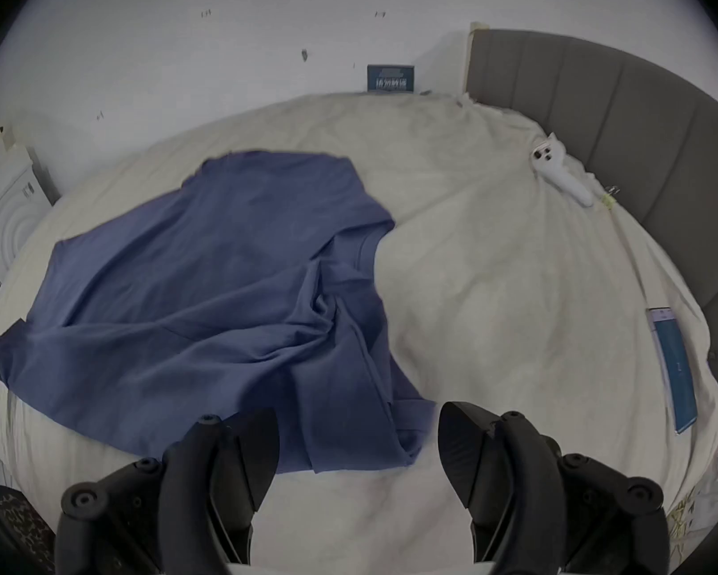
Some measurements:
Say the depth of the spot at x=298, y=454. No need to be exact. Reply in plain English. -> The estimated depth of the spot at x=298, y=454 from the camera is 15cm.
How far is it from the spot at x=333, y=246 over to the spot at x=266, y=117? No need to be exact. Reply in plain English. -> The distance of the spot at x=333, y=246 from the spot at x=266, y=117 is about 61cm.
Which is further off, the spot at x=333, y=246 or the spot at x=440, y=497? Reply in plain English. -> Of the spot at x=333, y=246 and the spot at x=440, y=497, the more distant from the viewpoint is the spot at x=333, y=246.
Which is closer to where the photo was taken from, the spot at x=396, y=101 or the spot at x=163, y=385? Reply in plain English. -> Between the spot at x=396, y=101 and the spot at x=163, y=385, the one that comes first in depth is the spot at x=163, y=385.
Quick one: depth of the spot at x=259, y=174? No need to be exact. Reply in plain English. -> The spot at x=259, y=174 appears at a camera distance of 29cm.
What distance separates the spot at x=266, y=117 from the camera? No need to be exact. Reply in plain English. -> In this image, the depth of the spot at x=266, y=117 is roughly 57cm.
